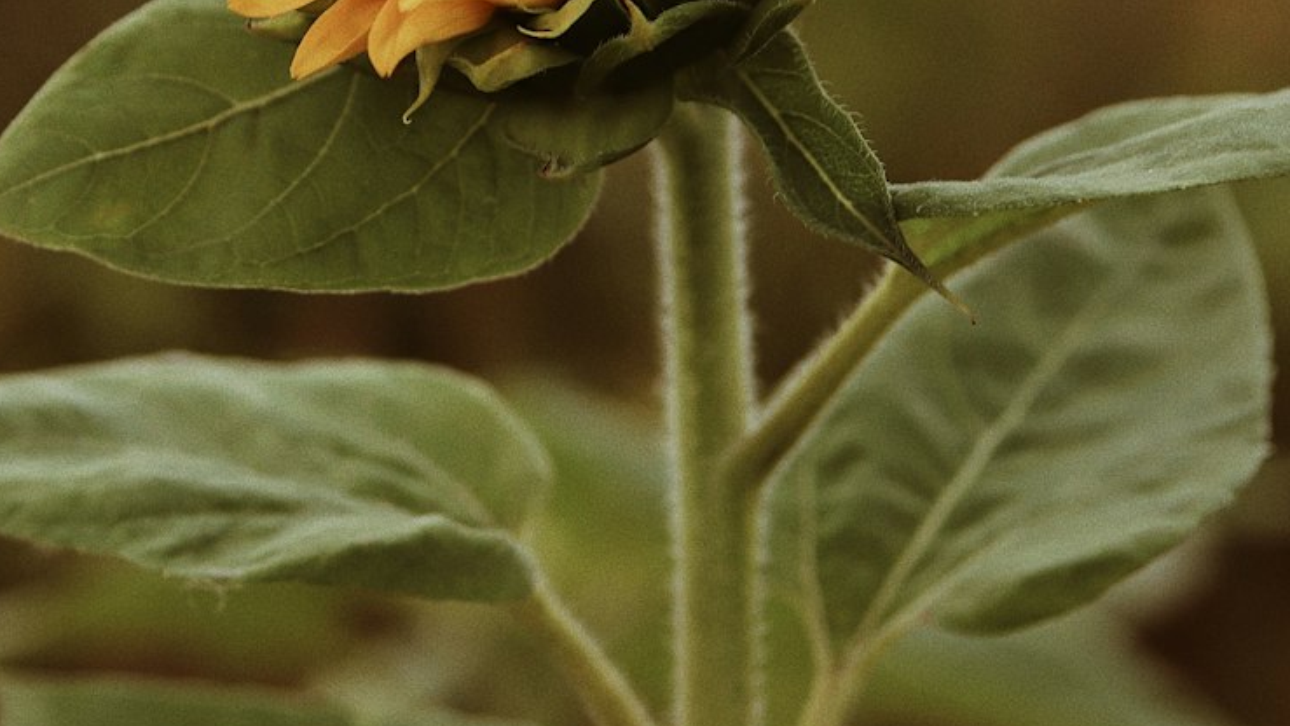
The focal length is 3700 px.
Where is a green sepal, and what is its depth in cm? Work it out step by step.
Location: (809, 147)
Endpoints: (735, 58), (924, 283)
Span in pixels = sqrt((924 - 735)^2 + (283 - 58)^2) = 294 px
True span: about 3.7 cm
Distance from the camera = focal length * true span / span in pixels = 3700 * 3.7 / 294 = 46.6 cm
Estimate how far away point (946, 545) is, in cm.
58.4
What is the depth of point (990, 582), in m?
0.564
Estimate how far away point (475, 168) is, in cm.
50.2
